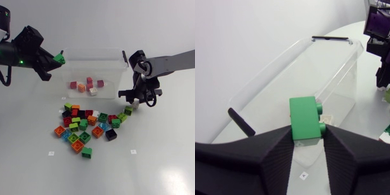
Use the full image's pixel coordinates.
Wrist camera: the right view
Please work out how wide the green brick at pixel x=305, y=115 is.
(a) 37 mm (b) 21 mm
(b) 21 mm

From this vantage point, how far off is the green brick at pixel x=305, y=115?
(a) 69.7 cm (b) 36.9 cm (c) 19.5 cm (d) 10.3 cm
(d) 10.3 cm

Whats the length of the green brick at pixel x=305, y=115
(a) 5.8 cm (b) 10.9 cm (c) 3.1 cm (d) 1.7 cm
(c) 3.1 cm

